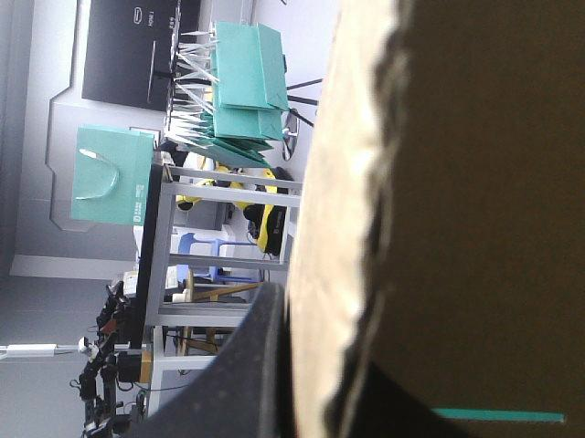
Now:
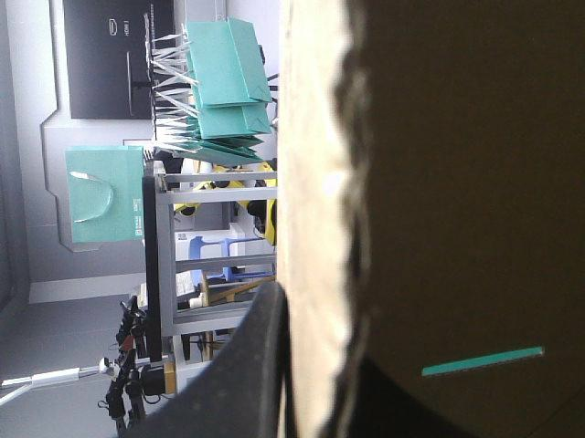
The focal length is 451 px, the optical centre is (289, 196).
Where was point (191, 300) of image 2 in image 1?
[174, 295]
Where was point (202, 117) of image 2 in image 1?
[218, 115]
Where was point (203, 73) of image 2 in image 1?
[225, 73]
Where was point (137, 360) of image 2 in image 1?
[116, 345]
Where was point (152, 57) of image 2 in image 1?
[178, 50]
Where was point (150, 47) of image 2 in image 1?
[177, 40]
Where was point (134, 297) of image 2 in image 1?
[121, 282]
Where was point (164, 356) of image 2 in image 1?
[143, 344]
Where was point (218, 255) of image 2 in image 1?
[207, 253]
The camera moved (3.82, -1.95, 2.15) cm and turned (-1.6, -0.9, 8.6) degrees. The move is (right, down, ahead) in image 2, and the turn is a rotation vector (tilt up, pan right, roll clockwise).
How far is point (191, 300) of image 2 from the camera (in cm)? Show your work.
Match in image 1: (174, 295)
Lens distortion: small
Without the rotation = (174, 295) rotated by (1.6, 0.9, -8.6) degrees = (197, 297)
Shift in x = 197 - 191 = 6 px, too small to triangulate
Depth by eye: about 301.2 cm
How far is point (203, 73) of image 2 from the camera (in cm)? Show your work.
Match in image 1: (225, 73)
Lens distortion: small
Without the rotation = (225, 73) rotated by (1.6, 0.9, -8.6) degrees = (213, 70)
Shift in x = 213 - 203 = 10 px
Pixels from centre = 213 - 289 = -76 px
Depth = (focal length * move right - pixels from centre * move ahead) / shift = (451 * 3.82 - (-76) * 2.15) / 10 = (1722.82 - (-163.4)) / 10 = 1886.22 / 10 = 188.6 cm
